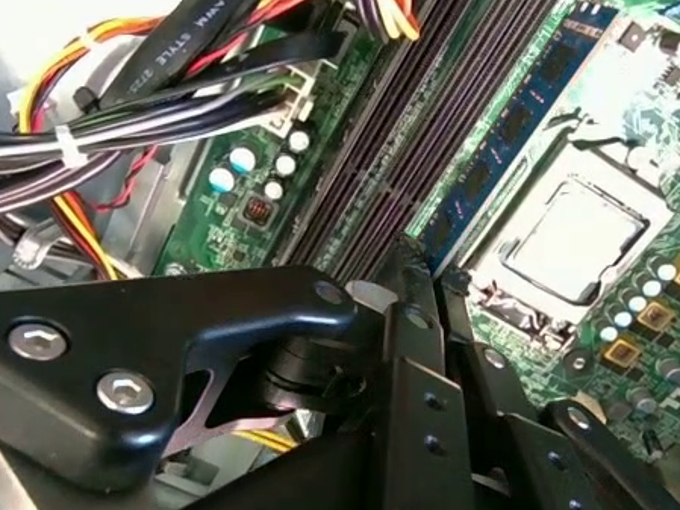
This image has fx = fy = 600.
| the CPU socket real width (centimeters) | 5.5 |
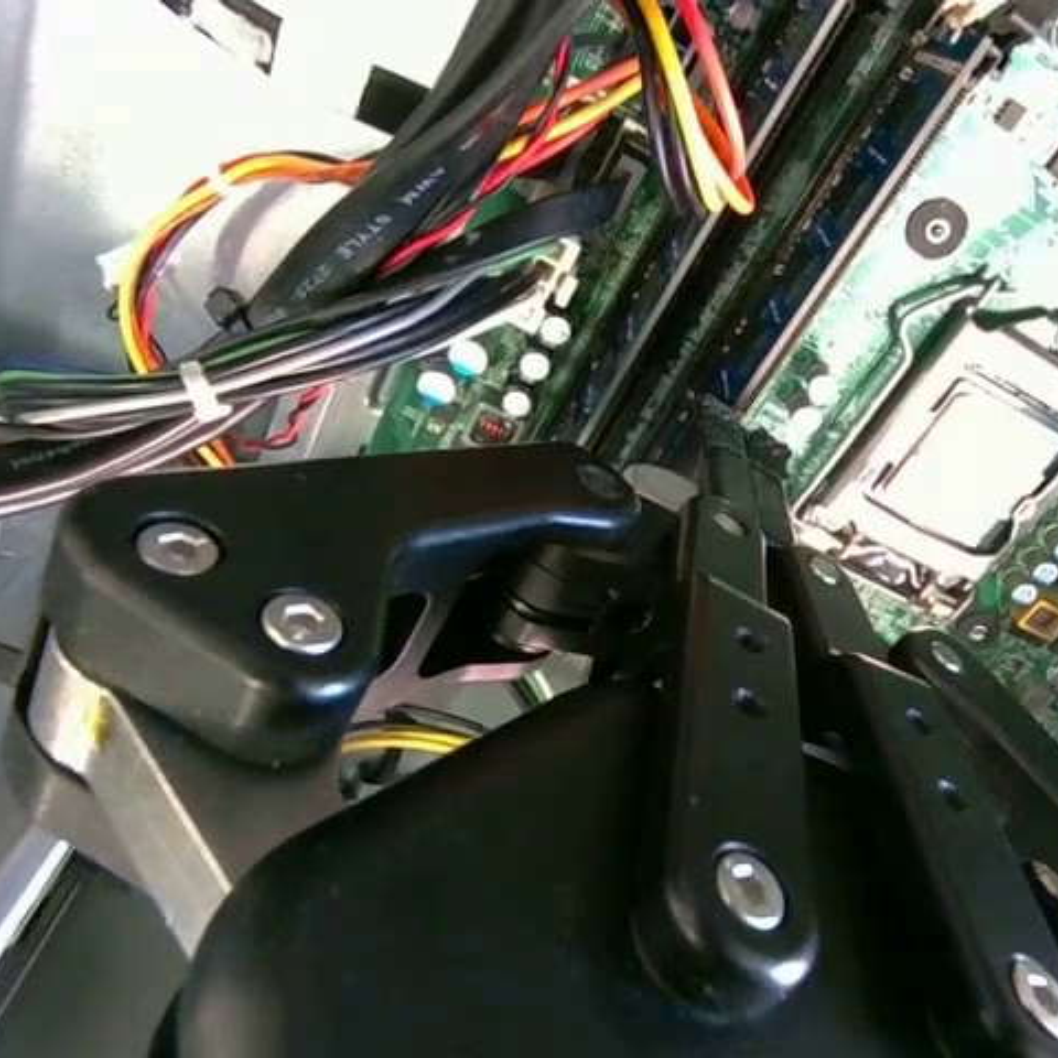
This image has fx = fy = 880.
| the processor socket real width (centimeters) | 6.5 |
